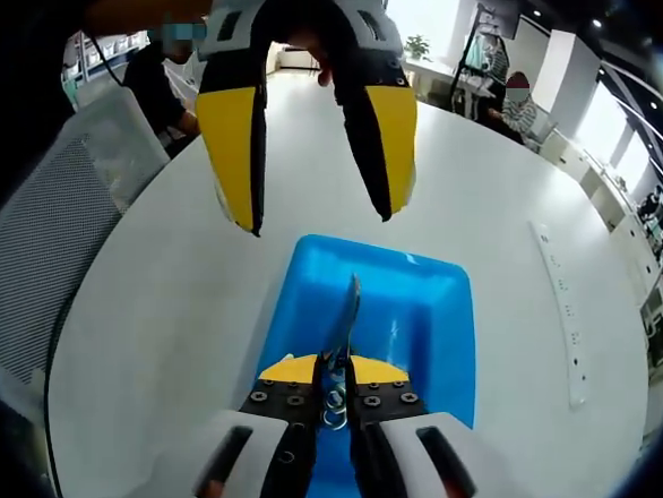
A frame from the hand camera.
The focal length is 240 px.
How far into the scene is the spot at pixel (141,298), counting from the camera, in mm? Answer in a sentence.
From the lens, the spot at pixel (141,298) is about 163 millimetres away.

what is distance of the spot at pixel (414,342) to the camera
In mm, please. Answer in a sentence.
The z-distance from the camera to the spot at pixel (414,342) is 168 millimetres.

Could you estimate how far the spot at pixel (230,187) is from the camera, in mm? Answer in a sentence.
From the lens, the spot at pixel (230,187) is about 70 millimetres away.

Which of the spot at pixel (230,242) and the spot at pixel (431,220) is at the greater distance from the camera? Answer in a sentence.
Comparing how far the spot at pixel (230,242) and the spot at pixel (431,220) are from the camera, the farther is the spot at pixel (431,220).

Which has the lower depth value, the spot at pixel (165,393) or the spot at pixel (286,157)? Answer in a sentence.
Between the spot at pixel (165,393) and the spot at pixel (286,157), the lens is nearest to the spot at pixel (165,393).

